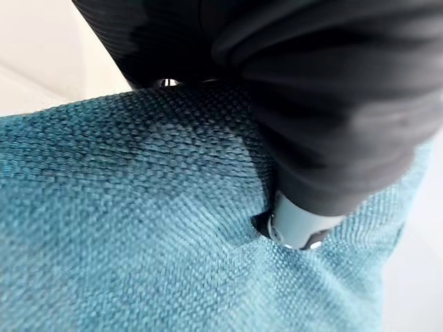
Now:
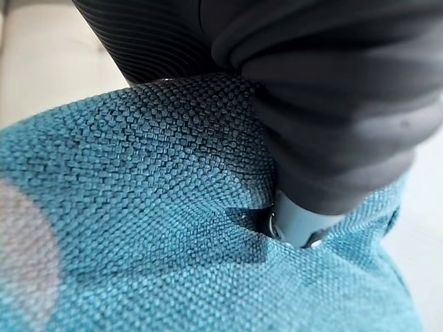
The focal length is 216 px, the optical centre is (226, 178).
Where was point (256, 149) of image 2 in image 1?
moved
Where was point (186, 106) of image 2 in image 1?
moved
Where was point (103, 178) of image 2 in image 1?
moved
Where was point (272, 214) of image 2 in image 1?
on the gripper
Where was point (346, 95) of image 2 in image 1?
on the gripper
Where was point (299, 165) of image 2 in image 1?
on the gripper
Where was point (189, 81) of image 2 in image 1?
on the gripper
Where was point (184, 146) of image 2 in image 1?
moved
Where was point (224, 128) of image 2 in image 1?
moved
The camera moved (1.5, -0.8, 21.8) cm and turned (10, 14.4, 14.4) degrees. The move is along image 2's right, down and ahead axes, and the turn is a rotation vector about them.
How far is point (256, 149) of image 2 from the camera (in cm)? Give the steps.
Match in image 1: it moved, so can't triangulate
Estimated depth ≈ 7.5 cm
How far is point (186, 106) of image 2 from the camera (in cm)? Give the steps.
Match in image 1: it moved, so can't triangulate
Estimated depth ≈ 6.9 cm
